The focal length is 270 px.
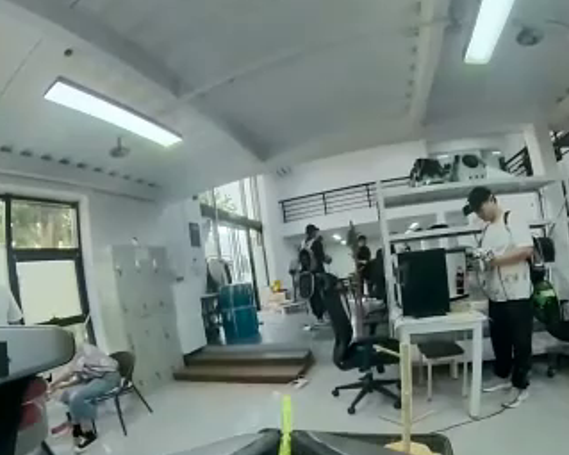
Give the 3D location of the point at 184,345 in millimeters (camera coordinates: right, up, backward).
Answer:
(-1402, -1559, -3321)

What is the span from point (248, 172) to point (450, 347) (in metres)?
3.103

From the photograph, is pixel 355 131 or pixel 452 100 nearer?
pixel 452 100

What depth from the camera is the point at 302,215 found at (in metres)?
6.159

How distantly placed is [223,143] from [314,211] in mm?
3178

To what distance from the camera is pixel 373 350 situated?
1.879 metres

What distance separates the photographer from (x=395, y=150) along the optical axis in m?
6.030

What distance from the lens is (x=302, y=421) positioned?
1691mm

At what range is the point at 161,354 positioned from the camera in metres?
2.913

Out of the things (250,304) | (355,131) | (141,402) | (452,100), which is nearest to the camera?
(141,402)

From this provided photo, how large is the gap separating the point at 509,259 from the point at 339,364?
152.2 centimetres

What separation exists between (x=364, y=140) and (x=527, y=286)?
2.345 meters

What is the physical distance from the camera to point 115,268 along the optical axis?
106.24 inches

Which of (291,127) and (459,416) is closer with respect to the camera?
(459,416)

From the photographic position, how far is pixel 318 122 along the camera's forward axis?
3103 millimetres

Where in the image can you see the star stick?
(284, 448)

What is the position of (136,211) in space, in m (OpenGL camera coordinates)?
(-2.139, 0.310, -3.744)

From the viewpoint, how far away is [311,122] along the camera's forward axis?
122.20 inches
